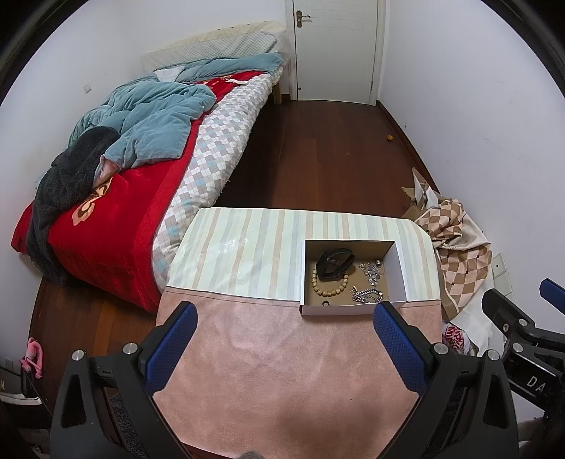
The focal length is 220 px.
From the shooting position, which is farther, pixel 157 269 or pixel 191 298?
pixel 157 269

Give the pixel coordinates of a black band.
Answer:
[334,263]

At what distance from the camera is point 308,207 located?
1120 millimetres

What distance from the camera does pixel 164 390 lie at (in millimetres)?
293

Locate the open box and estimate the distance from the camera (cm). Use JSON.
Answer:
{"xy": [335, 311], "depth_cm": 34.4}

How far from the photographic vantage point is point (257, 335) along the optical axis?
361 millimetres

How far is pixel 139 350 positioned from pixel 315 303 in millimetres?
354

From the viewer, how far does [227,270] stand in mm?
435

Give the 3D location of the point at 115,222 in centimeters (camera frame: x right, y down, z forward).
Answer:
(-45.7, -4.7, 45.4)

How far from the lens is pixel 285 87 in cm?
189.7

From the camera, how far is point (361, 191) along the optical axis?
1.178 m

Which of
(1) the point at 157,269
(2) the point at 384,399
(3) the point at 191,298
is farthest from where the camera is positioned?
(1) the point at 157,269

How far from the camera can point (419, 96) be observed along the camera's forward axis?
105.8cm

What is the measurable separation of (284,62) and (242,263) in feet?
6.457

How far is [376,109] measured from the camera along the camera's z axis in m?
1.886

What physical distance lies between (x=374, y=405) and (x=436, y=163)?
1350 millimetres

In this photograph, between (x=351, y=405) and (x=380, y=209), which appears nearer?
(x=351, y=405)

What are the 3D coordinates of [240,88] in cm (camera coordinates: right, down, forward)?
(-25.9, -90.2, 104.2)

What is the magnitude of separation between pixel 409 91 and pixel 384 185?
0.895 m
